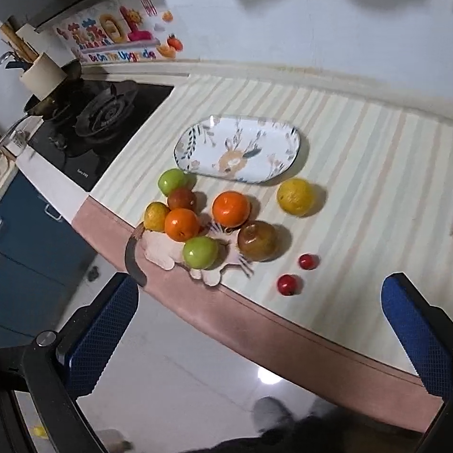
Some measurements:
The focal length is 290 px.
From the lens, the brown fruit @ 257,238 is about 44 centimeters away.
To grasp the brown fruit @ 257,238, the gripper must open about 6 centimeters.
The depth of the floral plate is 59 centimeters.
